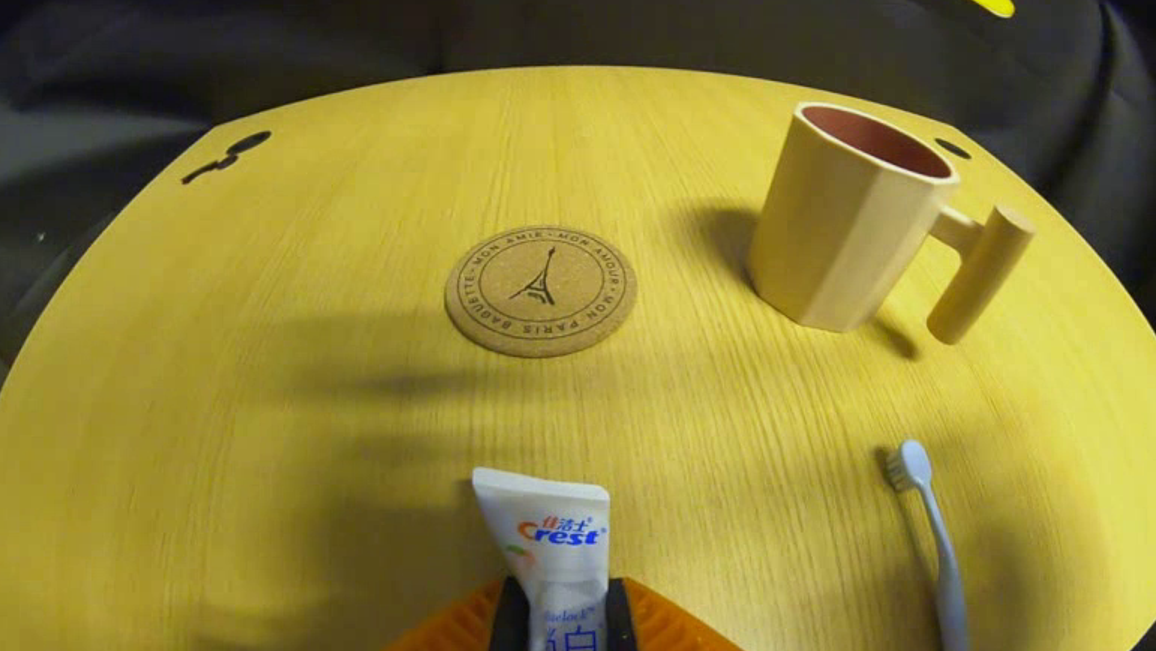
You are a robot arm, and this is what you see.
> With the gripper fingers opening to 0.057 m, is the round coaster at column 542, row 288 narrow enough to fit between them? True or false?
false
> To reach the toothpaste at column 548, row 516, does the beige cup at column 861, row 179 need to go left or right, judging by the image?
left
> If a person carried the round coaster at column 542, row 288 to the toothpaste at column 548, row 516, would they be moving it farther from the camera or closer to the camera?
closer
